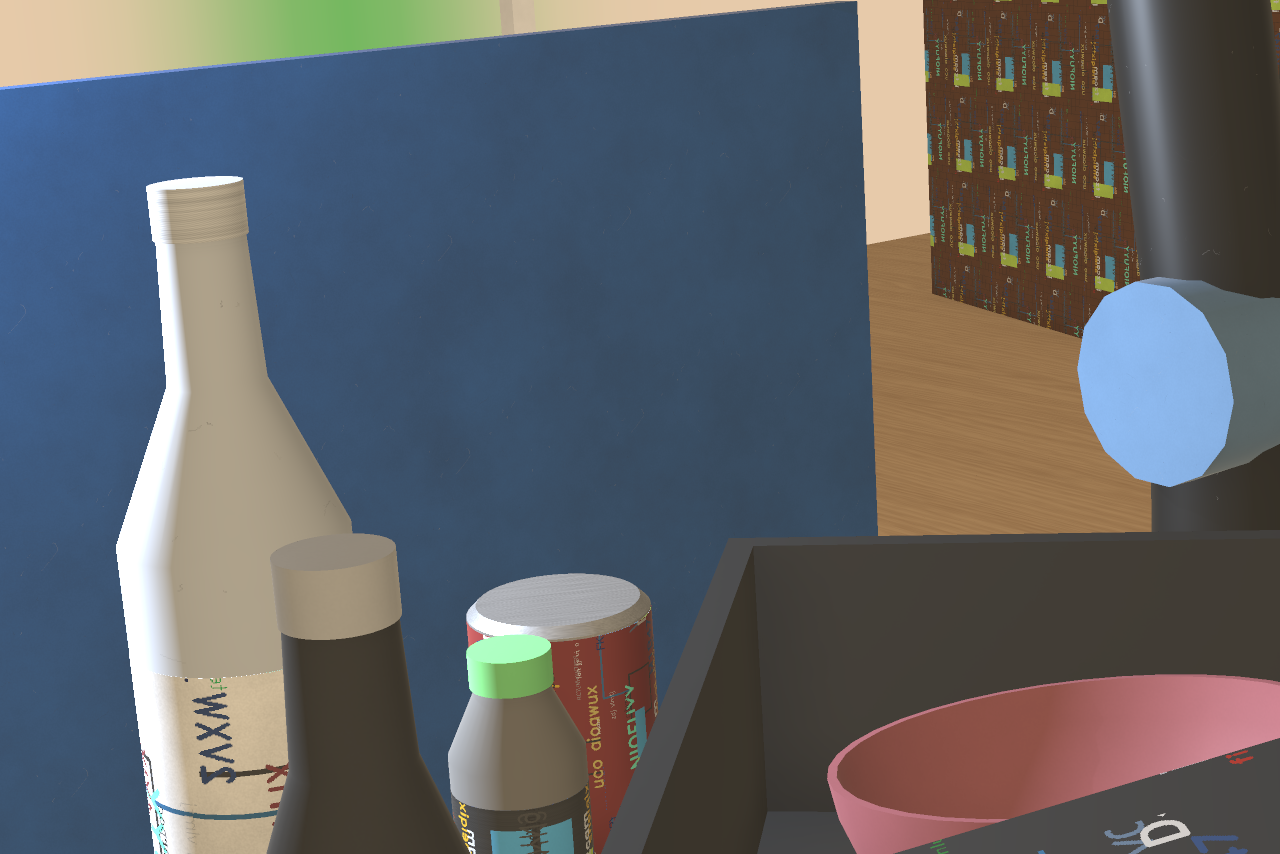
What's the extra depth of the point at (673, 43) beyond the point at (957, 781)? (Unit: cm)
51.2 cm
What's the extra depth of the point at (750, 67) beyond the bottle located at (518, 756)? (Unit: cm)
53.8 cm
What's the extra depth of the point at (1268, 570) beyond the point at (206, 665)? (Unit: cm)
17.2 cm
What's the extra depth of the point at (1135, 524) beyond the point at (1079, 673)? (Unit: cm)
276.9 cm
The point at (750, 67) from the point at (1079, 673), distance? (Unit: cm)
53.2 cm
